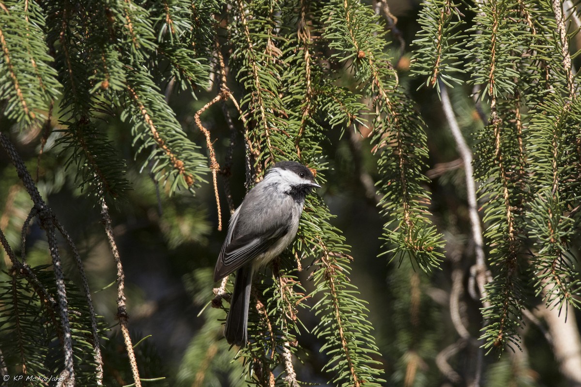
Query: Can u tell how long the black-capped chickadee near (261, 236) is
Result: 5.0 in
